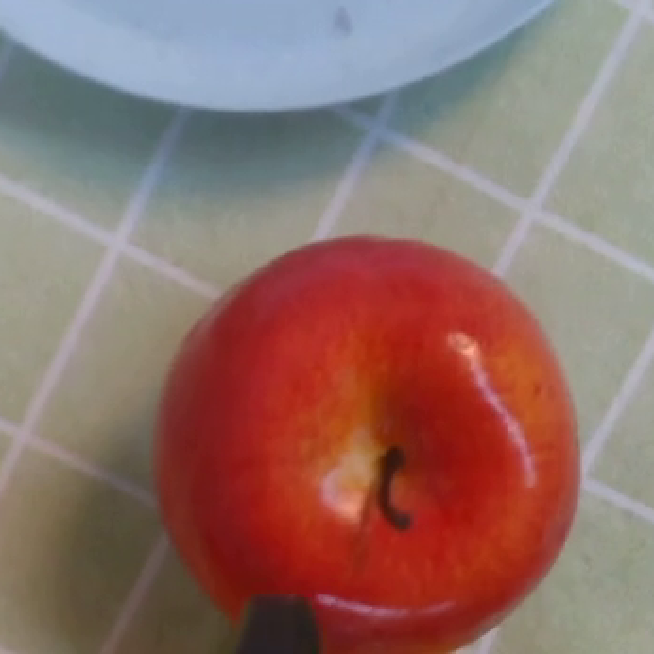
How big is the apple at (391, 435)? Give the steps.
Real span ≈ 7.5 cm
Edge pixels: (197, 581), (537, 326)
Apparent span = √((537 − 197)² + (581 − 326)²) = 425 px
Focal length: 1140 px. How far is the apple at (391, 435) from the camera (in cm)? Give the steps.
Distance = focal length × real span / apparent span = 1140 × 7.5 / 425 = 20.1 cm
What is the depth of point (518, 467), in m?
0.193
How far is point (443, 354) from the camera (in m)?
0.192
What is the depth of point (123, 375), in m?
0.259
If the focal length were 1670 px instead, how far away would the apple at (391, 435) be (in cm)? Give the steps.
Distance = focal length × real span / apparent span = 1670 × 7.5 / 425 = 29.5 cm
